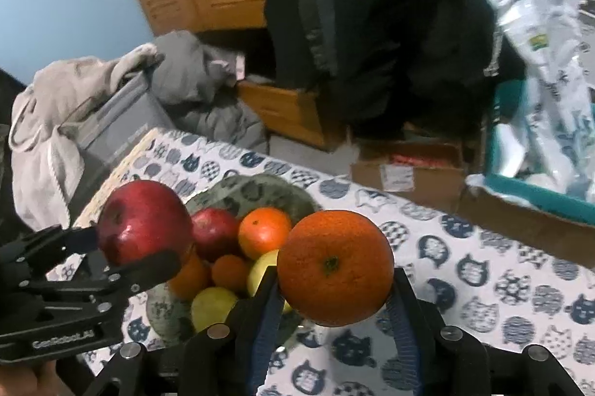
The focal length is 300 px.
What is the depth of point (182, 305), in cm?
34.7
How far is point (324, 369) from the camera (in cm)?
25.8
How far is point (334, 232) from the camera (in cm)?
10.3
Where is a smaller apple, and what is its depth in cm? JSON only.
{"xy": [215, 227], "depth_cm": 33.9}
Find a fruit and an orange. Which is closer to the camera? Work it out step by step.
Fruit: pixel (334, 265), depth ~ 9.6 cm
Orange: pixel (263, 229), depth ~ 32.6 cm
Comparison: 9.6 < 32.6
Closer to the camera: fruit
